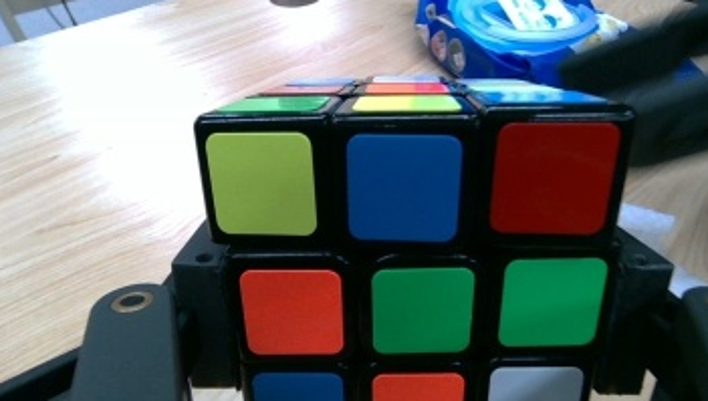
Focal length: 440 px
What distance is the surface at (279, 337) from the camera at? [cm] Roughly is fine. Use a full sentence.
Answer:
The distance from the camera to the surface at (279, 337) is 7 centimeters.
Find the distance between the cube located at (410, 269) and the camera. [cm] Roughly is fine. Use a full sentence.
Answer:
The cube located at (410, 269) lies at roughly 6 centimeters from the camera.
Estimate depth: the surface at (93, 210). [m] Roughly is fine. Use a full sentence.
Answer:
Along the camera's viewing axis, the surface at (93, 210) is 0.22 meters out.
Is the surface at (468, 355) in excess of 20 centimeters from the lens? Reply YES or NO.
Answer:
NO
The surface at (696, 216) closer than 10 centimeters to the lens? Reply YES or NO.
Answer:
NO
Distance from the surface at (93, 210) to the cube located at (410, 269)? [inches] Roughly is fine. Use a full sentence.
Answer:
From the cube located at (410, 269) to the surface at (93, 210) it is 8 inches.
